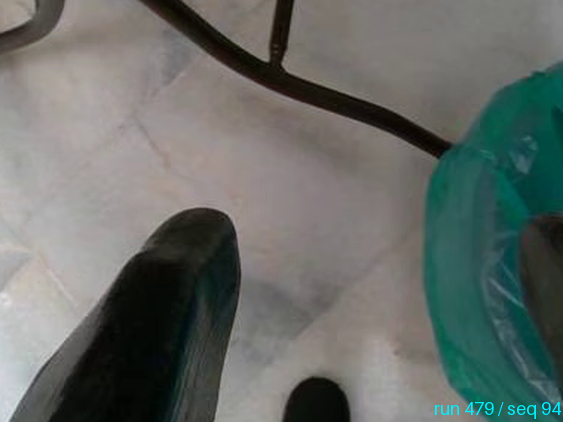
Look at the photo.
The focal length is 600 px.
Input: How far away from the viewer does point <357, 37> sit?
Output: about 0.707 meters
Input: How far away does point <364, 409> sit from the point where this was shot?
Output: about 0.629 meters
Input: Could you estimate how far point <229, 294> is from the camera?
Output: about 0.095 meters
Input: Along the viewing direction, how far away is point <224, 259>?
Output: about 0.090 meters
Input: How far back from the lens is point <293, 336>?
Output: about 0.649 meters
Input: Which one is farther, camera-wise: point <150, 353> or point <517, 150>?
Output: point <517, 150>
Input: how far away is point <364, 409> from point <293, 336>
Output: about 0.105 meters
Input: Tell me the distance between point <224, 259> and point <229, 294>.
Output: about 0.008 meters
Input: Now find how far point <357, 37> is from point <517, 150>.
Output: about 0.370 meters
